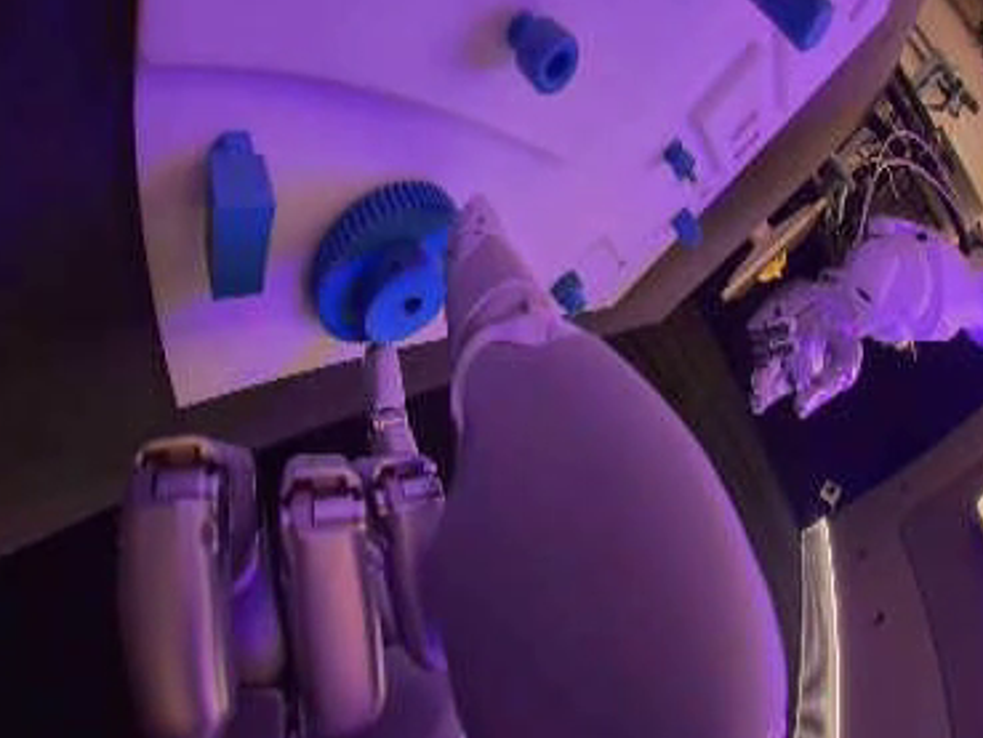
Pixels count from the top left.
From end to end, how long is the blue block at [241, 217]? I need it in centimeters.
3.1 cm

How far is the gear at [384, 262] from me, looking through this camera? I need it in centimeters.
10.5 cm

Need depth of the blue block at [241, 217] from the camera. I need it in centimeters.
5.3 cm

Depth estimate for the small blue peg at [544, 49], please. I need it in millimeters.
60 mm

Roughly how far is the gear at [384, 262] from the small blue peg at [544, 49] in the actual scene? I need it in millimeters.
67 mm

